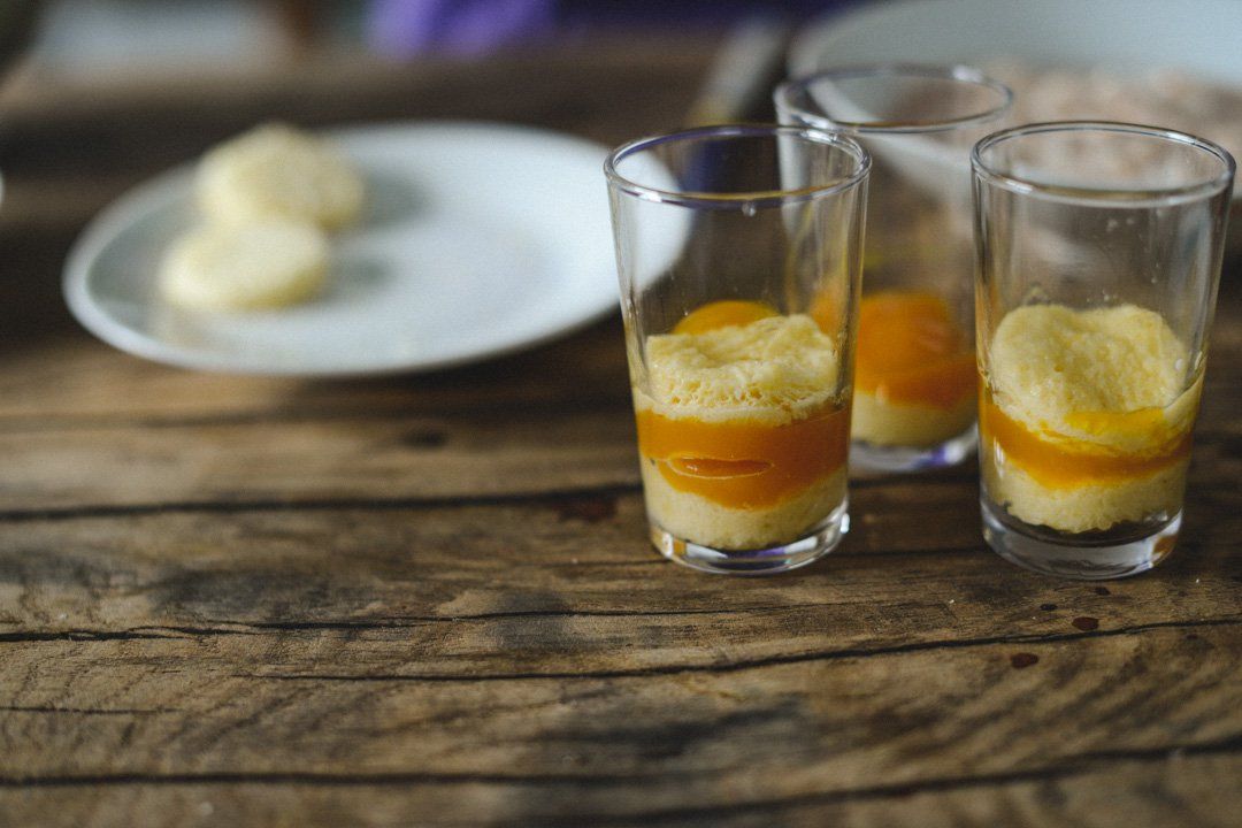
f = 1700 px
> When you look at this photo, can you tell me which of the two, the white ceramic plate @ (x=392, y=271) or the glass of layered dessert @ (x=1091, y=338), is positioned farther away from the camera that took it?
The white ceramic plate.
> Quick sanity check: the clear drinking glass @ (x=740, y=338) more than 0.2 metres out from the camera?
Yes.
